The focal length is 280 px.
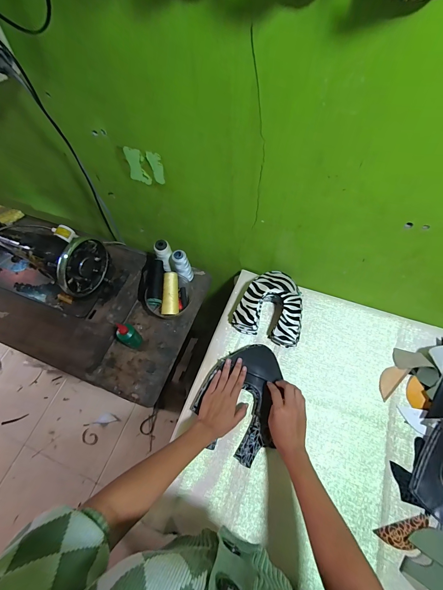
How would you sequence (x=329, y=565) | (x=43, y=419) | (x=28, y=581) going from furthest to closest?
(x=43, y=419) > (x=329, y=565) > (x=28, y=581)

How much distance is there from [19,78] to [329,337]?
797 mm

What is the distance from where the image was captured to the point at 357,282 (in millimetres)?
654

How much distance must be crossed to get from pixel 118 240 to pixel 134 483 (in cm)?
69.4

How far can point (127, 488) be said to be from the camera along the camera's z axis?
0.372 meters

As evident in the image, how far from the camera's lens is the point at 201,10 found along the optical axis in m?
0.326

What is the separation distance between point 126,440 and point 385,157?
1.407 m

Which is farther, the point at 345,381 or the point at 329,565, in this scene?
the point at 345,381

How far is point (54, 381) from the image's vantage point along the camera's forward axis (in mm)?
1404

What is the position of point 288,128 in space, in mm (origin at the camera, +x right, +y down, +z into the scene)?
(99, -246, 407)

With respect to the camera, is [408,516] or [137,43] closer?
[137,43]

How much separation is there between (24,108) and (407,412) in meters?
1.038

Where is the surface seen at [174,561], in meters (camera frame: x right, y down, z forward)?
(-0.043, 0.243, 0.252)

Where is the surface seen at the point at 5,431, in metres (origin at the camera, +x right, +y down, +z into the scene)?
(-1.018, 0.646, 1.303)

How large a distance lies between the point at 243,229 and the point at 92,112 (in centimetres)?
37.8

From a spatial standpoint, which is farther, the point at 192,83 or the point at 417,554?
the point at 417,554

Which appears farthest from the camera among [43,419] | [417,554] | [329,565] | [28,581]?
[43,419]

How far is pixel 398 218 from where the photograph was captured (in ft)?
1.537

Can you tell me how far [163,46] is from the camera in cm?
38.3

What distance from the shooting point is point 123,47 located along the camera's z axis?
408 mm

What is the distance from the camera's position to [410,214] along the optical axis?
45.5 centimetres

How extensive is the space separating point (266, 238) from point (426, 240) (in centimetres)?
30.5

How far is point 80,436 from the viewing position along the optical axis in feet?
4.213
